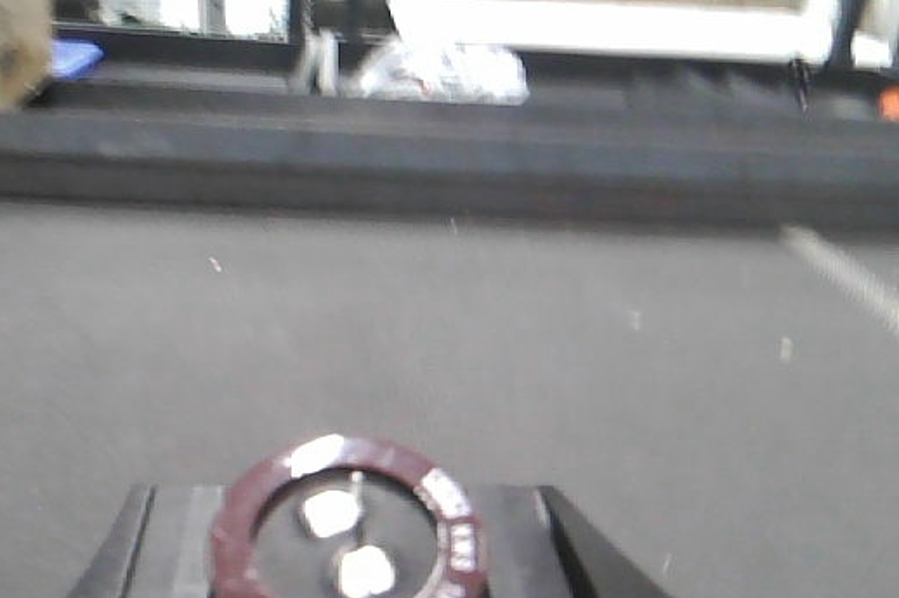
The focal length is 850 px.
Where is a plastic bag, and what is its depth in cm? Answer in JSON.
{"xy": [453, 73], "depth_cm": 140.9}
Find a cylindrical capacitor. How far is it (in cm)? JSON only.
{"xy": [349, 550], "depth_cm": 9.9}
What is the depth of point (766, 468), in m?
0.46
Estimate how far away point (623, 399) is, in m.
0.51
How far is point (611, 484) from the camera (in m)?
0.44
